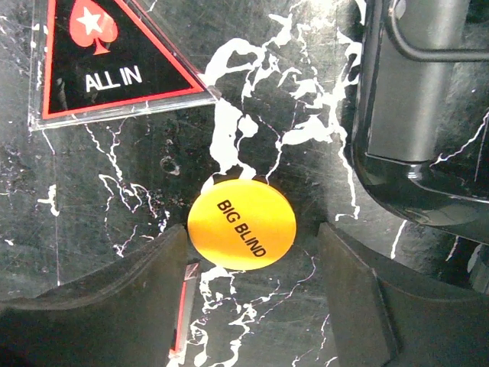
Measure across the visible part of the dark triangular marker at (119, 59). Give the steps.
Real size ≈ 4.4 cm
Endpoints: (46, 59), (178, 59)
Size in pixels = 178 - 46 = 132 px
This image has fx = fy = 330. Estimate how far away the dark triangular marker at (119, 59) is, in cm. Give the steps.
Depth = focal length * real size / size in pixels = 330 * 4.4 / 132 = 11.0 cm
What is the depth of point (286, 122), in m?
0.13
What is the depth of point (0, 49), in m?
0.11
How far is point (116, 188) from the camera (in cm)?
14.1
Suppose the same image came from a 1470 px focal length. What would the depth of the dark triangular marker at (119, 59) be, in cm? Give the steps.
Depth = focal length * real size / size in pixels = 1470 * 4.4 / 132 = 49.0 cm
